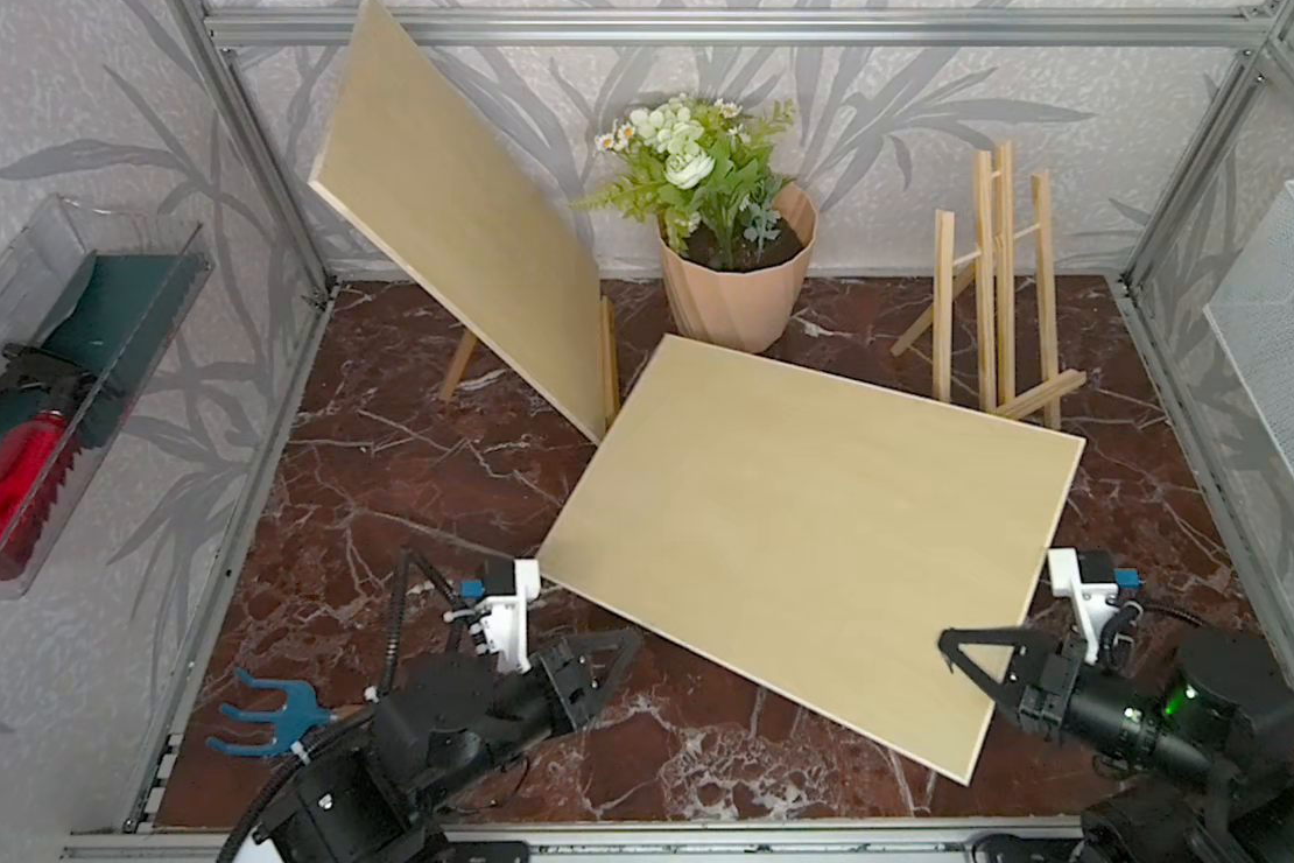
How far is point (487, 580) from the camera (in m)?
0.695
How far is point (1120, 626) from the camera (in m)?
0.640
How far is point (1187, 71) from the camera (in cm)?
102.7
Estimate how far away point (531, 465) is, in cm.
103.1
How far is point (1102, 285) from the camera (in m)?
1.236
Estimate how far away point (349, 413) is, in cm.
108.8
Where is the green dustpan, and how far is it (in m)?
(106, 338), 0.726 m
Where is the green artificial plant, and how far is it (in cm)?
(711, 172), 93.2 cm
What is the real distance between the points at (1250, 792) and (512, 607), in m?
0.526
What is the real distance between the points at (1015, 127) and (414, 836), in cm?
99.9
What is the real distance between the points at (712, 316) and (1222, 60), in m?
0.671
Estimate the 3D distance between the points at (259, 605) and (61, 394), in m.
0.359
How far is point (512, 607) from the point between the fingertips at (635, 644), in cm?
11.7
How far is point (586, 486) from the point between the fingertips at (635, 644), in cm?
20.7
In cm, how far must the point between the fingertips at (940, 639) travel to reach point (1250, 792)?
21.3
